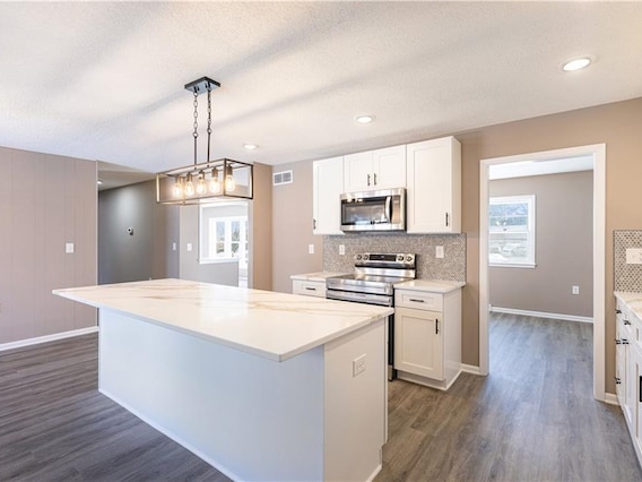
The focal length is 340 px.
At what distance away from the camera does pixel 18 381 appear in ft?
10.3

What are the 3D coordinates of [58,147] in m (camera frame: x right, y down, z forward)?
(-3.07, -1.09, 4.03)

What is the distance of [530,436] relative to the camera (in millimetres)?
2168

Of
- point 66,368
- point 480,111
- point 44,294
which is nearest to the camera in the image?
point 480,111

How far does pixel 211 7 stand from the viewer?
1568 millimetres

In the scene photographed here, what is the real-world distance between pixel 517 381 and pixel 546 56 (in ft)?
8.65

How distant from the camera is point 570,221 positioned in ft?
17.1

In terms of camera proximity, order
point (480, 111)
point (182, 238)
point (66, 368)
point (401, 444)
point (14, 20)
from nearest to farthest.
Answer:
point (14, 20) → point (401, 444) → point (480, 111) → point (66, 368) → point (182, 238)

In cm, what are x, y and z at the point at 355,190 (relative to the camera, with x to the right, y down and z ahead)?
(39, -56, 372)

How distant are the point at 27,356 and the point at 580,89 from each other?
5.76 metres

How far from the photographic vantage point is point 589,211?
16.5 ft

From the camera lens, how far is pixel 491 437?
85.5 inches

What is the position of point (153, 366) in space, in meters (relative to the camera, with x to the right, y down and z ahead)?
(-1.17, 0.88, 2.40)

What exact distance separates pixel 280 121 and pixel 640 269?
123 inches

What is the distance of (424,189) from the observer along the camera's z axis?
10.6 ft

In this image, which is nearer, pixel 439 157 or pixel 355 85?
pixel 355 85

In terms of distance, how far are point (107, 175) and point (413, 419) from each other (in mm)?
6038

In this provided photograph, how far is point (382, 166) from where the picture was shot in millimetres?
3495

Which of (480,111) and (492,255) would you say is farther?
(492,255)

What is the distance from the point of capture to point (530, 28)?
1680mm

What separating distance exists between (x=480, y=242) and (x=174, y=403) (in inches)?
113

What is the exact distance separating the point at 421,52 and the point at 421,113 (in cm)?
98

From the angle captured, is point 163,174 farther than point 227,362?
Yes
